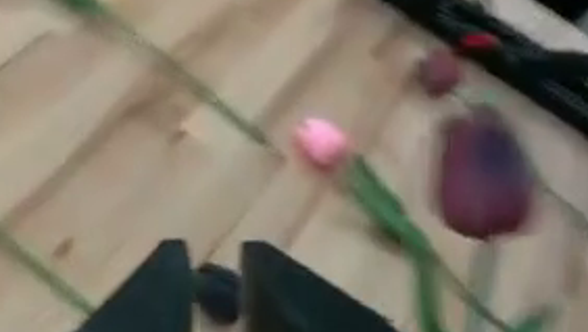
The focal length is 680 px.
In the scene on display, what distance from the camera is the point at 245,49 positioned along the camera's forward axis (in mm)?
653

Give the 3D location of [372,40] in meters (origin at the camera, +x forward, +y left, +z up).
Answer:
(0.743, -0.078, 0.133)

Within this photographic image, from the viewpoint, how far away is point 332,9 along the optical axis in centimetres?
74.6

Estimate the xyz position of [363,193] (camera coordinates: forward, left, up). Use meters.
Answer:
(0.606, -0.056, -0.023)

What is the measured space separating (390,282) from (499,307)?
0.324ft

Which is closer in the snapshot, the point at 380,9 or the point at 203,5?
the point at 203,5

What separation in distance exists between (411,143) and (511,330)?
0.613 feet

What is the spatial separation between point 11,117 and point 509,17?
601 mm

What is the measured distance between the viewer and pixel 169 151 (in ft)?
1.791

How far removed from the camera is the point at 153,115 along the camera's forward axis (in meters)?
0.560

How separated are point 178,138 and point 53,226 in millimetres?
137

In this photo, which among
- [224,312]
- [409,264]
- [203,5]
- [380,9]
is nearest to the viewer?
[224,312]

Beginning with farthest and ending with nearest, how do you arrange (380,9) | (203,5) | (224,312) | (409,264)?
(380,9), (203,5), (409,264), (224,312)

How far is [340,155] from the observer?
0.625 metres

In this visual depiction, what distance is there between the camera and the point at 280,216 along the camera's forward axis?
559mm

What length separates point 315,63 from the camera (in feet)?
2.240

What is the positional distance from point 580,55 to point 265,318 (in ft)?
2.428

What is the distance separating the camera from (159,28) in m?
0.622

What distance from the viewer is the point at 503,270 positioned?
630mm

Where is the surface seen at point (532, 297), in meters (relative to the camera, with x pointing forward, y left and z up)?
(0.626, -0.197, -0.111)

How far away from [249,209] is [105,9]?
9.19 inches

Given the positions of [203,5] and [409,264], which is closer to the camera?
[409,264]
